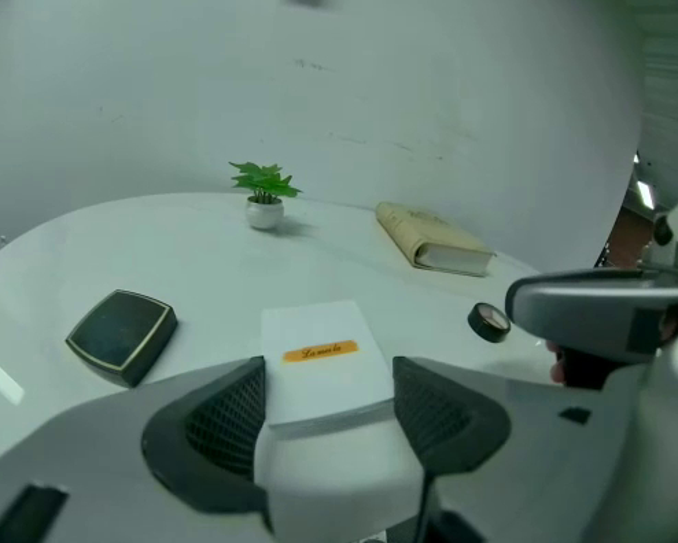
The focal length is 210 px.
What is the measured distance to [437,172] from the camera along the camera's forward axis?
511 millimetres

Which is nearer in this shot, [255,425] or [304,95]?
[255,425]

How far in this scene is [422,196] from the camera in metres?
0.548

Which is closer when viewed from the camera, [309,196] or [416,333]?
[416,333]

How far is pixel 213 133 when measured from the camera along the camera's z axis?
1.301ft

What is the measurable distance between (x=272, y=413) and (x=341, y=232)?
1.067 feet

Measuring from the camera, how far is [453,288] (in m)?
0.287

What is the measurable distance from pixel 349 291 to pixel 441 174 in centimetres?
49.5

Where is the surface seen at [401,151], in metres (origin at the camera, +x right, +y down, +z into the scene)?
(0.165, -0.309, 0.474)

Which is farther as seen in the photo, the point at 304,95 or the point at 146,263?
the point at 304,95

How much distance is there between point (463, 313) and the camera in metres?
0.240

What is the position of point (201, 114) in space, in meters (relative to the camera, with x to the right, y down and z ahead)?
(-0.338, -0.382, 0.364)

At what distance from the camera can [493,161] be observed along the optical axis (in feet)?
1.646

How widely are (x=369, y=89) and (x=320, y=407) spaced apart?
1.903ft

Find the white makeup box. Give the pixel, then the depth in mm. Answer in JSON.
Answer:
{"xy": [309, 328], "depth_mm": 113}

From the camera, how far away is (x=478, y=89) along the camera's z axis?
1.258ft

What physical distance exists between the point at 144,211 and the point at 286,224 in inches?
11.22

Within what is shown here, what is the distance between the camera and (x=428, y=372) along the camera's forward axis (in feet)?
0.262
